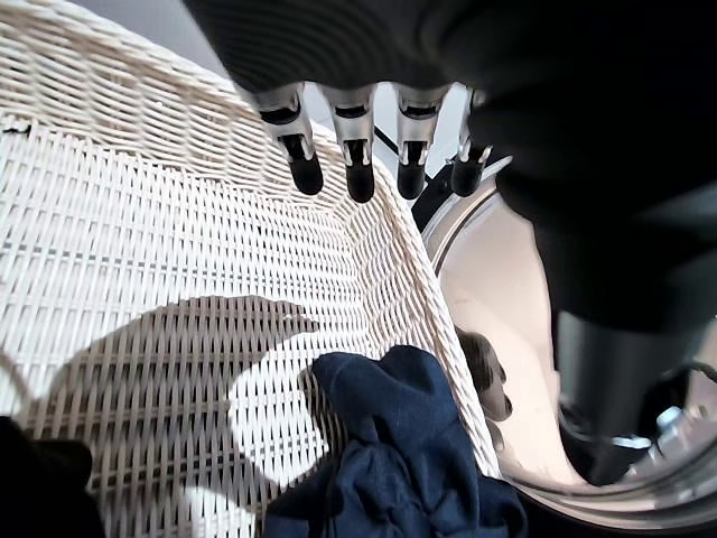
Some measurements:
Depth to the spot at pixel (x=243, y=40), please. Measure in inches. Roughly 2.8 inches from the viewpoint.
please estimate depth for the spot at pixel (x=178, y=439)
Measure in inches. The camera is 7.4 inches from the spot at pixel (x=178, y=439).
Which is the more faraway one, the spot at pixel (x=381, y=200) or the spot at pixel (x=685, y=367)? The spot at pixel (x=381, y=200) is further away.
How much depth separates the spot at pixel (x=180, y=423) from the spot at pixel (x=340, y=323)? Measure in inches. Around 3.9 inches deeper.
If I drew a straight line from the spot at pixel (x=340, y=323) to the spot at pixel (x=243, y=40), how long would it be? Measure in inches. That's roughly 9.3 inches.
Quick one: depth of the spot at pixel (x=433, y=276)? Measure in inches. Looks like 11.1 inches.
